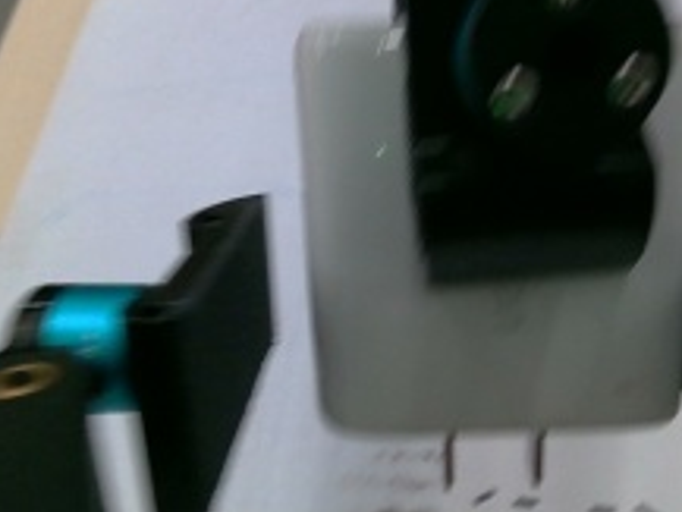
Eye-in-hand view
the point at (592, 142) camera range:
82 millimetres.
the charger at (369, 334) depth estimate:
121 millimetres.
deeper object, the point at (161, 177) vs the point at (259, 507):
The point at (161, 177).
